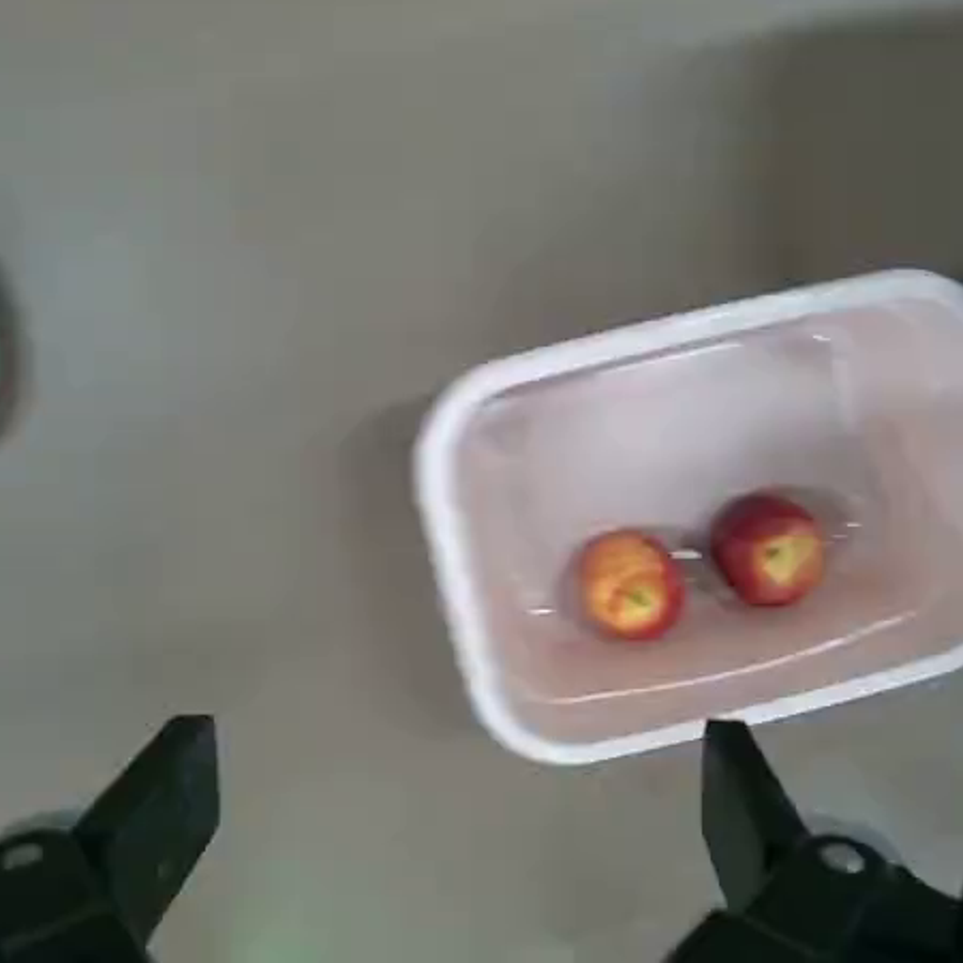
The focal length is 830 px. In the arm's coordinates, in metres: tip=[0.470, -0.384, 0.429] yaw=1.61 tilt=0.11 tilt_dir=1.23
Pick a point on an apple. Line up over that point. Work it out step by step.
Apple: at (769, 544)
Where the gripper would land: (445, 465)
Gap right in the image ≈ 0.207 m
Gap up in the image ≈ -0.068 m
Image right, in the arm's axes = (cos(yaw), sin(yaw)) = (cos(1.61), sin(1.61)) = (-0.039, 0.999)
Image up, in the arm's axes = (-sin(yaw), cos(yaw)) = (-0.999, -0.039)
Move = gap right × image right + gap up × image up = 0.207 × (-0.039, 0.999) + (-0.068) × (-0.999, -0.039) = (0.060, 0.209) m
Target = tip + move = (0.470, -0.384) + (0.060, 0.209) = (0.530, -0.175) m
Distance to move = √(0.060² + 0.209²) = 0.217 m
Already lined up (within 0.02 m)? 0.217 ≥ 0.02, so no
